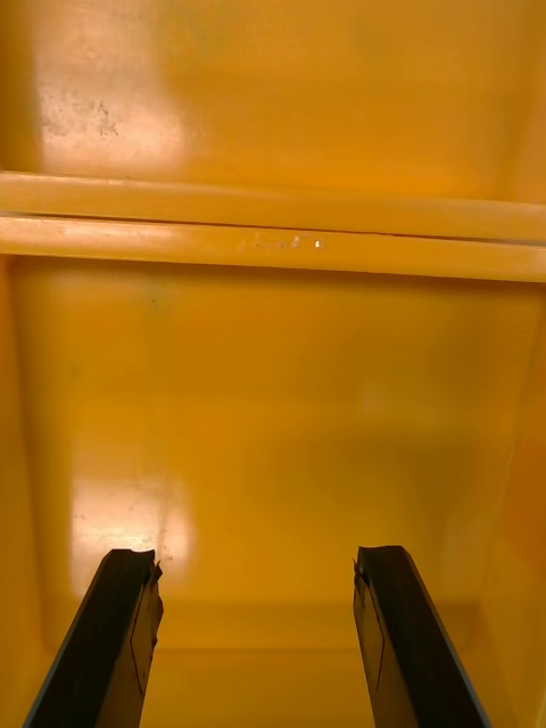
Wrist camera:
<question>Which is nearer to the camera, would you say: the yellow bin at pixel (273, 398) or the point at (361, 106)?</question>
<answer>The point at (361, 106)</answer>
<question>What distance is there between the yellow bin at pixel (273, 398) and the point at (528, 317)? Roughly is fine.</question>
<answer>Roughly 0.15 metres</answer>
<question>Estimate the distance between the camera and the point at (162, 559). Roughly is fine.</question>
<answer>Roughly 0.29 metres</answer>
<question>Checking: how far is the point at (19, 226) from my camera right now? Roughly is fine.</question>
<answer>Roughly 0.17 metres</answer>
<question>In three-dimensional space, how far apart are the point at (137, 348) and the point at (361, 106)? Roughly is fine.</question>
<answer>Roughly 0.17 metres</answer>
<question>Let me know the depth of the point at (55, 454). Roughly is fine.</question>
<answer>Roughly 0.27 metres</answer>
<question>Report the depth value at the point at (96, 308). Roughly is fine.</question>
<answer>Roughly 0.25 metres</answer>
